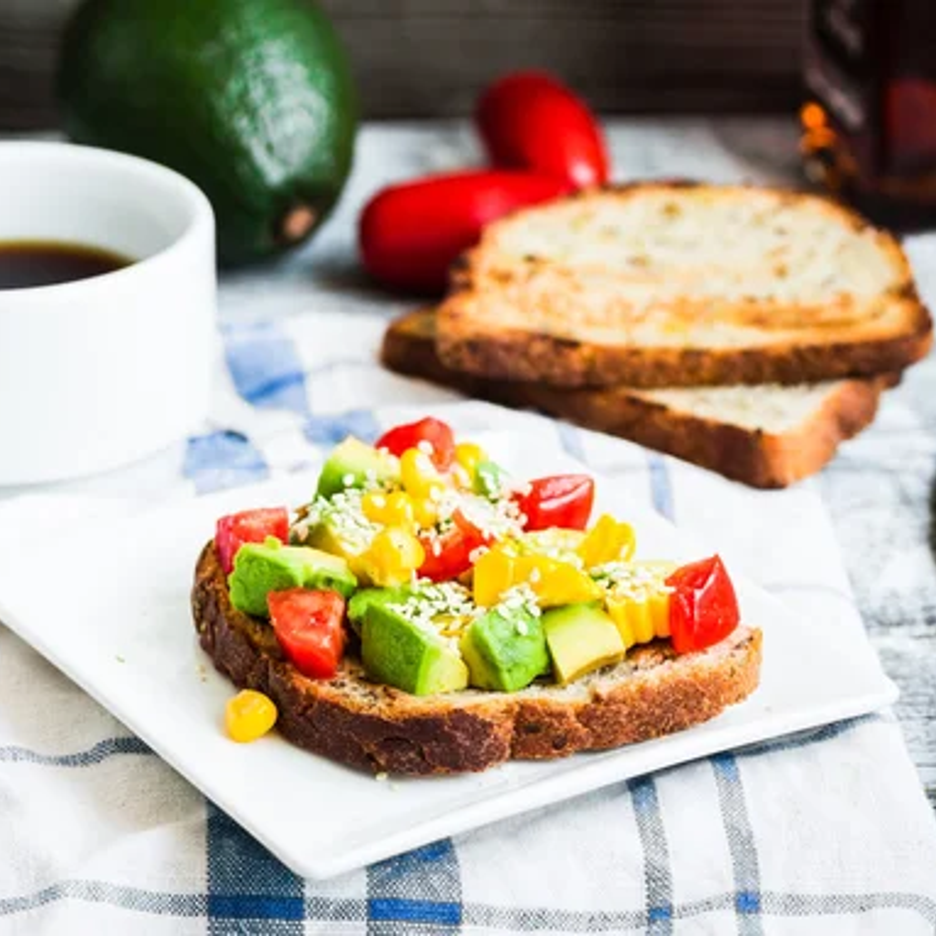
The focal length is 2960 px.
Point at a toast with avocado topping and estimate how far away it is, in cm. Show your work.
Location: (460, 614)
Edge pixels: (196, 585), (758, 648)
Size in pixels = √((758 − 196)² + (648 − 585)²) = 566 px
True size ≈ 12.1 cm
Distance = focal length × true size ÷ size in pixels = 2960 × 12.1 ÷ 566 = 63.3 cm
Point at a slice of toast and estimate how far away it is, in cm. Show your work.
Location: (470, 712)
Edge pixels: (216, 663), (744, 697)
Size in pixels = √((744 − 216)² + (697 − 663)²) = 529 px
True size ≈ 11.0 cm
Distance = focal length × true size ÷ size in pixels = 2960 × 11.0 ÷ 529 = 61.6 cm
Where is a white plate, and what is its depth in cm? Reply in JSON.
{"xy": [282, 783], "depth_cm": 60.9}
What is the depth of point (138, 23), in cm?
89.9
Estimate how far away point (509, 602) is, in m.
0.624
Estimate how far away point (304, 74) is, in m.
0.908
